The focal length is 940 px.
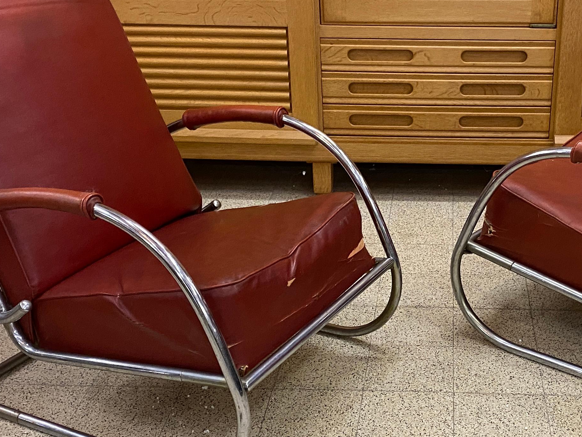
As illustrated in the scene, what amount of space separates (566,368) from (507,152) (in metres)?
1.08

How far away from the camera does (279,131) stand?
3054 millimetres

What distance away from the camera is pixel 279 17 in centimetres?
297

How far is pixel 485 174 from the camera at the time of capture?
130 inches

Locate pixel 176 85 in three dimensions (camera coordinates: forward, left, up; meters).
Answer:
(3.12, 0.36, 0.42)

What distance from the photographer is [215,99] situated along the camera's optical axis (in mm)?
3110

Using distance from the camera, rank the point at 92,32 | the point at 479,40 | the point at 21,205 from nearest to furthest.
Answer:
the point at 21,205 < the point at 92,32 < the point at 479,40

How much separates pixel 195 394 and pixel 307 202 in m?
0.48

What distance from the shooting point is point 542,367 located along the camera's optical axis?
2.10 meters

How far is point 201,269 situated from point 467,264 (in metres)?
1.07

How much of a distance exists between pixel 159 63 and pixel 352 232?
134 centimetres

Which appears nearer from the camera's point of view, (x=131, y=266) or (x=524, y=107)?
(x=131, y=266)

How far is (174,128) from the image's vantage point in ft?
7.51

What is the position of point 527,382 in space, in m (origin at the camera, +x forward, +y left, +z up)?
(2.04, -0.53, -0.37)

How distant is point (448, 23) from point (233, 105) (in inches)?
30.1

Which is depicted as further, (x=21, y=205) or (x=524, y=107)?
(x=524, y=107)

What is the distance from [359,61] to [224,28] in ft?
1.40

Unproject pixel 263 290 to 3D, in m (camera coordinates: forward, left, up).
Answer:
(1.73, 0.05, -0.13)

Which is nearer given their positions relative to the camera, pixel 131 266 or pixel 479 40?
pixel 131 266

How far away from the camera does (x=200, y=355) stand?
67.8 inches

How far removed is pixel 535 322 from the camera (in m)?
2.28

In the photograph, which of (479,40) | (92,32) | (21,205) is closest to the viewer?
(21,205)

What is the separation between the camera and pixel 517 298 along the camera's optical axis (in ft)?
7.88
